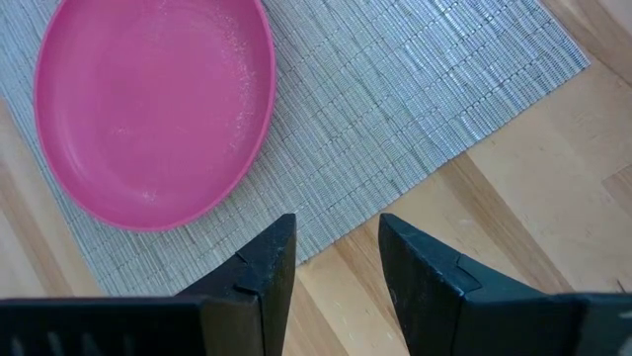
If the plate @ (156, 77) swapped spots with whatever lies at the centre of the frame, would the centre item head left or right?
Left.
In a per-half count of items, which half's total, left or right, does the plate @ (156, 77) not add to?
Right.
